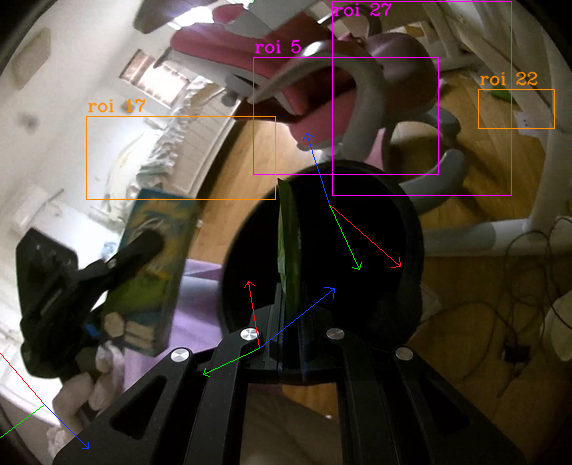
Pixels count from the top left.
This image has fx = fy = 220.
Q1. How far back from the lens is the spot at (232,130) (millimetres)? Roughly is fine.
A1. 2492 millimeters

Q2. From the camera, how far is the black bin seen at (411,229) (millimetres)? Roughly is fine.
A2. 186 millimeters

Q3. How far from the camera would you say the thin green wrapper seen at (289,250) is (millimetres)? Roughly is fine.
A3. 102 millimeters

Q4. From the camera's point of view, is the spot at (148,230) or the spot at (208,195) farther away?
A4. The spot at (208,195)

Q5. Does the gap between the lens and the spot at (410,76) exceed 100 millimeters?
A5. Yes

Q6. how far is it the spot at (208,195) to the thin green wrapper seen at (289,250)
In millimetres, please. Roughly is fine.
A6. 2100 millimeters

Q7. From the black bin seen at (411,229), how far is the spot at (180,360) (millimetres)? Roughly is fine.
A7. 205 millimeters

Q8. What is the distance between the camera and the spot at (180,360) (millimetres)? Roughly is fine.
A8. 63 millimeters

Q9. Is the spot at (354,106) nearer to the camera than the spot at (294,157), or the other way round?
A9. The spot at (354,106)

